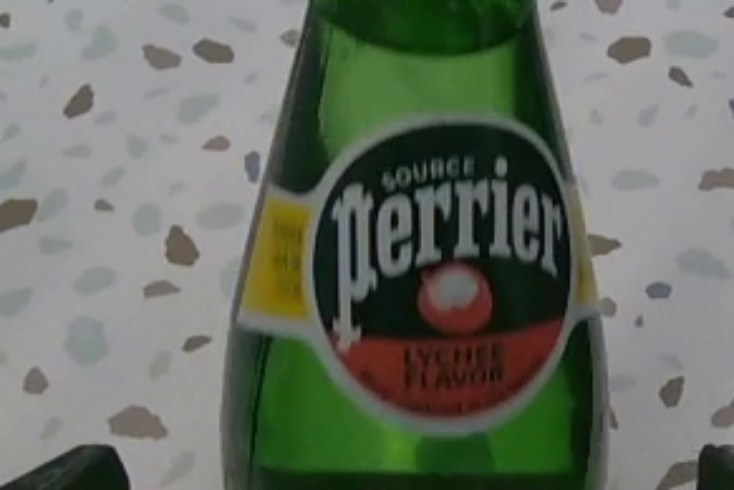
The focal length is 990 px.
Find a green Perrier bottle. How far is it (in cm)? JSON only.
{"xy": [414, 407], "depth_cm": 13.4}
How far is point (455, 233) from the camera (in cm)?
12.6
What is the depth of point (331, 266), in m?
0.129
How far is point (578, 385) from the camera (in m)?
0.145
